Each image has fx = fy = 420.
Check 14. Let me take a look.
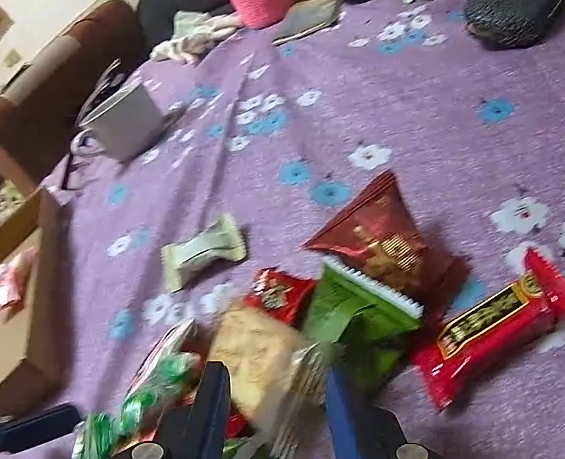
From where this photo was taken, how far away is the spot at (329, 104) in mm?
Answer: about 312 mm
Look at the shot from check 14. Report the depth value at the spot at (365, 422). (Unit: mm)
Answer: about 85 mm
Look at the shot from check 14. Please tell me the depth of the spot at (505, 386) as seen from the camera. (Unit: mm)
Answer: about 131 mm
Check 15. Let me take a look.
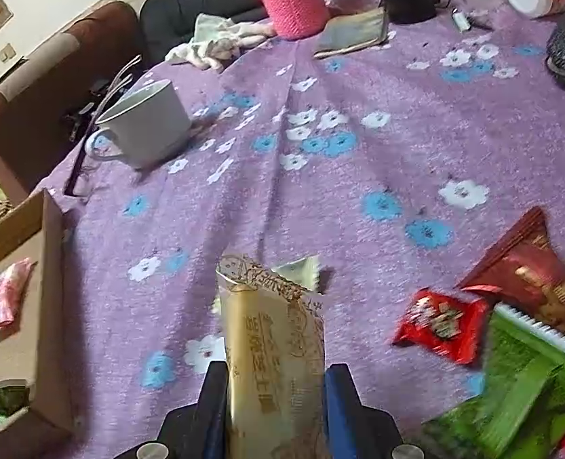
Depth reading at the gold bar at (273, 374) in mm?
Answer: about 106 mm
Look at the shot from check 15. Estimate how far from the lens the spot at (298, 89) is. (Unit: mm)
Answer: about 383 mm
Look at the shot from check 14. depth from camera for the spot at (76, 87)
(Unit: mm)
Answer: about 1481 mm
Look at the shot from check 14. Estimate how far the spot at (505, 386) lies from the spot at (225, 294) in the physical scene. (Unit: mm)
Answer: about 158 mm
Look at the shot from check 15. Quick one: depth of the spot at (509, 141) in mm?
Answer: about 231 mm
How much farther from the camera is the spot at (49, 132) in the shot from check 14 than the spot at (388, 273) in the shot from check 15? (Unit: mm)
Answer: 1177 mm
